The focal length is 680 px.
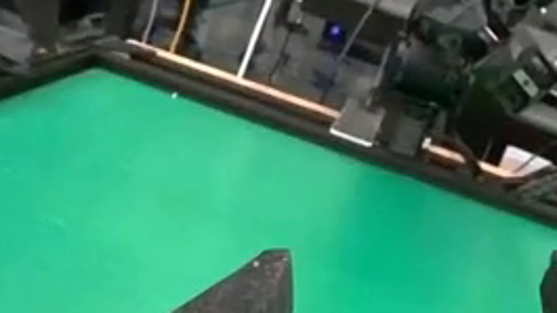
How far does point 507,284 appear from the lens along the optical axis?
1.915 ft

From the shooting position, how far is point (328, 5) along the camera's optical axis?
3.881 feet

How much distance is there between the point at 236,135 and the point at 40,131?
0.689 ft

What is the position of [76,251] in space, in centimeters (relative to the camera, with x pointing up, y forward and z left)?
(-6.1, 45.0, 12.8)

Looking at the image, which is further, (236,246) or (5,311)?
(236,246)

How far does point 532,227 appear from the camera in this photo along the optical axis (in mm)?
737

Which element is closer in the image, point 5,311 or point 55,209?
point 5,311

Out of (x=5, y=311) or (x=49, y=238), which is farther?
(x=49, y=238)

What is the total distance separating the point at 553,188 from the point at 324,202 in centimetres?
30.6

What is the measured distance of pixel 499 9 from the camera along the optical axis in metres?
0.583

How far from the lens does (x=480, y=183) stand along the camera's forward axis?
78.9 centimetres

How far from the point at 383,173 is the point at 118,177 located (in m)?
0.316

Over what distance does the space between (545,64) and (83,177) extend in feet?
1.311

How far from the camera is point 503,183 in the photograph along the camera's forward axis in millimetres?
799

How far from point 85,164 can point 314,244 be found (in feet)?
0.649

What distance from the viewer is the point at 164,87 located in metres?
0.825

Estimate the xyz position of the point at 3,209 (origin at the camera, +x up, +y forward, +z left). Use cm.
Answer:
(-3.5, 47.2, 18.2)

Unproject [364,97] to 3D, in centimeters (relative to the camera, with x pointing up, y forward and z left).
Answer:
(8.4, 97.1, -12.5)

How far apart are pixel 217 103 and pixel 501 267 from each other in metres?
0.384

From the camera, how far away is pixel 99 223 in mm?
489

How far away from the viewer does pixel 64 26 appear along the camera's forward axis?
323.1cm
